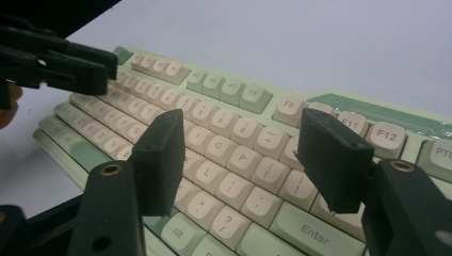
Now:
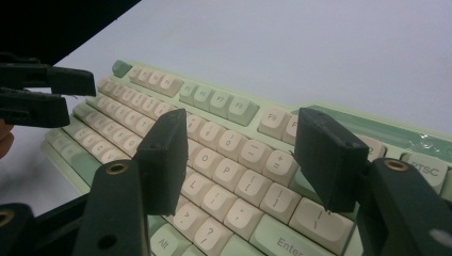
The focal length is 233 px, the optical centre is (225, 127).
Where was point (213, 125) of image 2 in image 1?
[226, 112]
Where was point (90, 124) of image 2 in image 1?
[89, 111]
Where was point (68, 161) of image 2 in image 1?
[66, 149]
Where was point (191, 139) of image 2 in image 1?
[201, 126]
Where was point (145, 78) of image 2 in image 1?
[149, 65]
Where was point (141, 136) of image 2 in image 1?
[146, 124]
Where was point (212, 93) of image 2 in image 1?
[223, 80]
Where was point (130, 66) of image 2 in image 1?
[131, 53]
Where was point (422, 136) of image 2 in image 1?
[442, 123]
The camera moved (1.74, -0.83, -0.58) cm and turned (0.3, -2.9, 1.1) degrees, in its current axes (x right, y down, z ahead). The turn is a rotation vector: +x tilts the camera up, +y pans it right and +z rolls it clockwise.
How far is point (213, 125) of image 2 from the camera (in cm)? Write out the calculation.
Match in image 1: (226, 112)
Lens distortion: small
With the camera's turn undone = (226, 112) rotated by (-0.3, 2.9, -1.1) degrees = (238, 113)
Shift in x = 238 - 213 = 25 px
Pixels from centre = 238 - 225 = 13 px
Depth = (focal length * move right - pixels from centre * move ahead) / shift = (233 * 1.74 - 13 * (-0.58)) / 25 = (405.42 - (-7.54)) / 25 = 412.96 / 25 = 16.5 cm
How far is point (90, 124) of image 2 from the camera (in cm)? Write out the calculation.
Match in image 1: (89, 111)
Lens distortion: small
With the camera's turn undone = (89, 111) rotated by (-0.3, 2.9, -1.1) degrees = (104, 115)
Shift in x = 104 - 90 = 14 px
Pixels from centre = 104 - 225 = -121 px
Depth = (focal length * move right - pixels from centre * move ahead) / shift = (233 * 1.74 - (-121) * (-0.58)) / 14 = (405.42 - 70.18) / 14 = 335.24 / 14 = 23.9 cm
